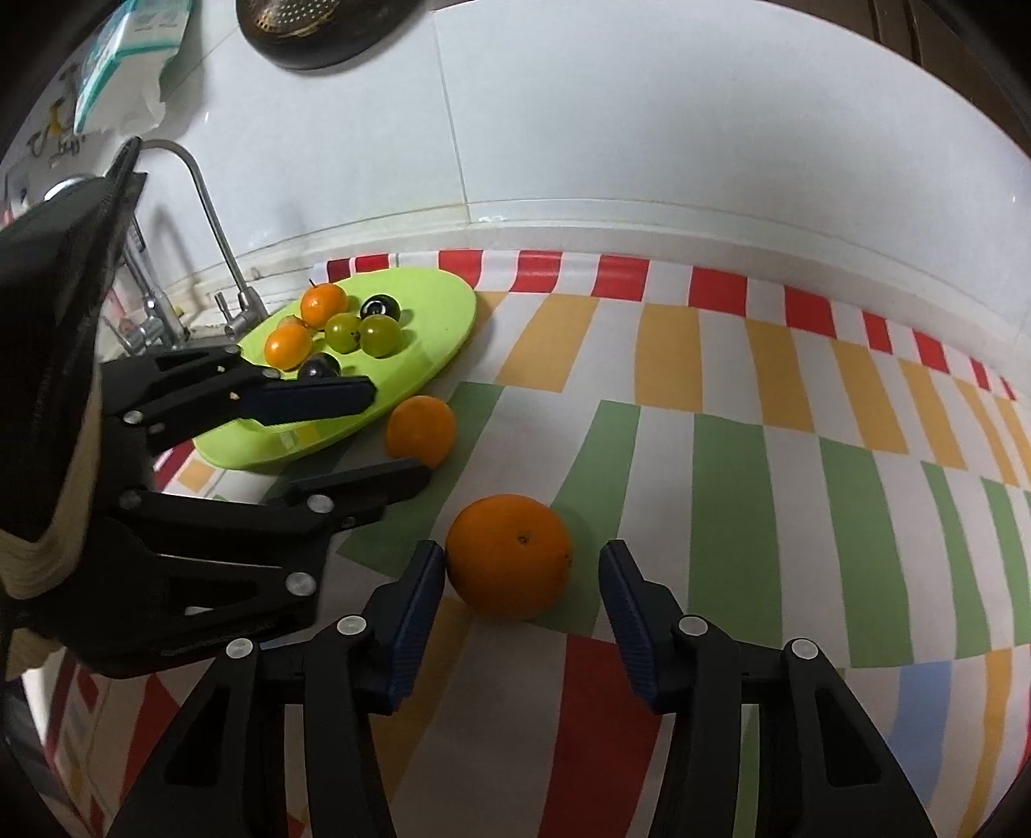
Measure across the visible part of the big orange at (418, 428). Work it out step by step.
Actual size ≈ 3.0 cm
Endpoints: (388, 420), (455, 439)
Size in pixels = √((455 − 388)² + (439 − 420)²) = 70 px
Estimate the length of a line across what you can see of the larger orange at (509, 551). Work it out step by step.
Actual size ≈ 3.8 cm
Endpoints: (509, 494), (509, 618)
Size in pixels = 618 − 494 = 124 px
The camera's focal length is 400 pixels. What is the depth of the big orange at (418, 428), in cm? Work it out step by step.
Distance = focal length × actual size ÷ size in pixels = 400 × 3.0 ÷ 70 = 17.1 cm
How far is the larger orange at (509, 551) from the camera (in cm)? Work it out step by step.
Distance = focal length × actual size ÷ size in pixels = 400 × 3.8 ÷ 124 = 12.3 cm
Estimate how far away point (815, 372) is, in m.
0.191
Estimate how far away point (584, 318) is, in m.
0.248
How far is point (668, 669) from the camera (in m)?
0.067
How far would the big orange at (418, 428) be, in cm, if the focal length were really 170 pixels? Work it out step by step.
Distance = focal length × actual size ÷ size in pixels = 170 × 3.0 ÷ 70 = 7.3 cm
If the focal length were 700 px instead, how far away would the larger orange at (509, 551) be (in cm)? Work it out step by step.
Distance = focal length × actual size ÷ size in pixels = 700 × 3.8 ÷ 124 = 21.5 cm
